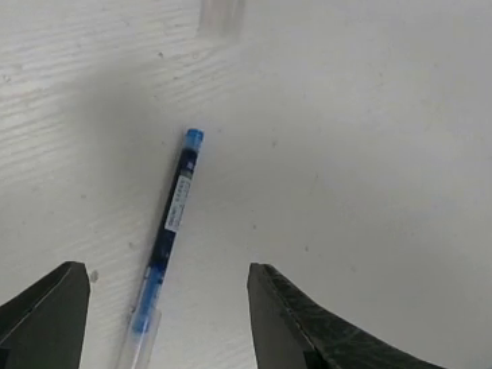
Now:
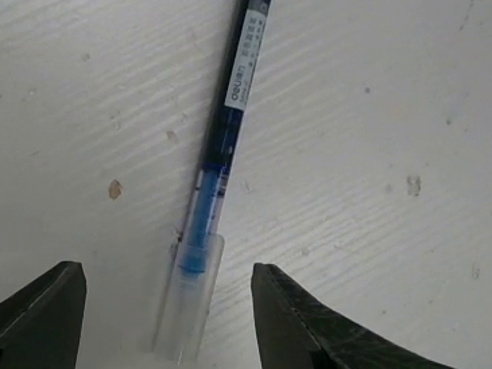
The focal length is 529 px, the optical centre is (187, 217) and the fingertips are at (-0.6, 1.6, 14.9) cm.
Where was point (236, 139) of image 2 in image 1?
[171, 249]
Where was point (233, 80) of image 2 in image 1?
[170, 214]
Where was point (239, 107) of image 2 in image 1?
[173, 230]
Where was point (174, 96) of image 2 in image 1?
[133, 222]
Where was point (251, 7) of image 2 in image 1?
[182, 174]
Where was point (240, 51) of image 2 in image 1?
[174, 199]
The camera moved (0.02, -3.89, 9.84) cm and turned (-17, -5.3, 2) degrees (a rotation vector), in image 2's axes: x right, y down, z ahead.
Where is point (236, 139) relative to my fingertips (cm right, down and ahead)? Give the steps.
Same point in image 1: (171, 249)
Lens distortion: small
Without the rotation = (171, 249) rotated by (17, 5.3, -2) degrees = (219, 89)
Disparity in y = 89 − 139 = -50 px
Pixels from centre = 89 − 217 = -128 px
Depth = (focal length × move down − pixels from centre × move ahead) ÷ disparity = (529 × (-3.89) − (-128) × 9.84) ÷ (-50) = (-2057.81 − (-1259.52)) ÷ (-50) = -798.29 ÷ (-50) = 16.0 cm
Right of the camera = (x − centre x) × depth ÷ focal length = (236 − 187) × 16.0 ÷ 529 = 1.5 cm
Down from the camera = (y − centre y) × depth ÷ focal length = (139 − 217) × 16.0 ÷ 529 = -2.4 cm
Offset = (right, down, depth) − fingertips = (1.5, -2.4, 16.0) − (-0.6, 1.6, 14.9) = (2.1, -4.0, 1.1) cm
Is that point where the fingertips would close? no
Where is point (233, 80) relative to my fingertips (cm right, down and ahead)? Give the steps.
Same point in image 1: (170, 214)
Lens distortion: small
Without the rotation = (170, 214) rotated by (17, 5.3, -2) degrees = (217, 52)
Disparity in y = 52 − 80 = -28 px
Pixels from centre = 52 − 217 = -165 px
Depth = (focal length × move down − pixels from centre × move ahead) ÷ disparity = (529 × (-3.89) − (-165) × 9.84) ÷ (-28) = (-2057.81 − (-1623.6)) ÷ (-28) = -434.21 ÷ (-28) = 15.5 cm
Right of the camera = (x − centre x) × depth ÷ focal length = (233 − 187) × 15.5 ÷ 529 = 1.3 cm
Down from the camera = (y − centre y) × depth ÷ focal length = (80 − 217) × 15.5 ÷ 529 = -4.0 cm
Offset = (right, down, depth) − fingertips = (1.3, -4.0, 15.5) − (-0.6, 1.6, 14.9) = (1.9, -5.6, 0.6) cm
Is that point where the fingertips would close? no
